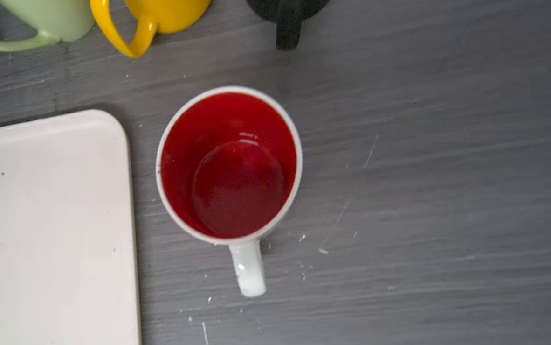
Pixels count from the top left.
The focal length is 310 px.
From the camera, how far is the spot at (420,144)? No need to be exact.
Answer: 27 cm or so.
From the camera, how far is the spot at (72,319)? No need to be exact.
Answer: 22 cm or so.
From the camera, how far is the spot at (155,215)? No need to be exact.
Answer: 25 cm or so.
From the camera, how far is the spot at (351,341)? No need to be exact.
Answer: 23 cm or so.
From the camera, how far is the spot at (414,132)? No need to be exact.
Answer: 27 cm or so.
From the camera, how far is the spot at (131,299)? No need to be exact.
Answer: 23 cm or so.
